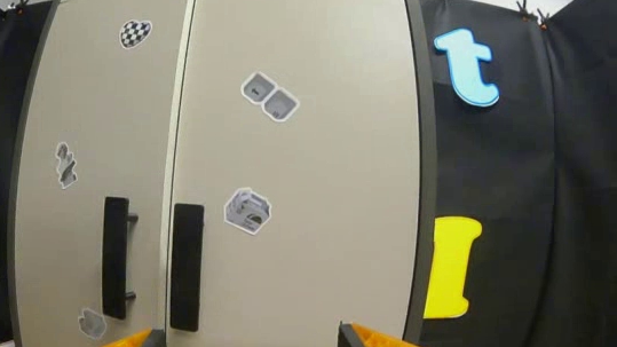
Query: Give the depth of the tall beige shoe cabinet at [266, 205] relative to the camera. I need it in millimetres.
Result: Its depth is about 363 millimetres.
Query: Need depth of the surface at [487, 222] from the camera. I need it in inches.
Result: The depth is 35.4 inches.
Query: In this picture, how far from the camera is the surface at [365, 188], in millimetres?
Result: Depth: 357 millimetres.
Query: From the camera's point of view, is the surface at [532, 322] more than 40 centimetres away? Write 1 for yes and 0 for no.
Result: 1
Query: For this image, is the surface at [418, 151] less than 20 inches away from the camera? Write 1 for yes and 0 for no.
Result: 1
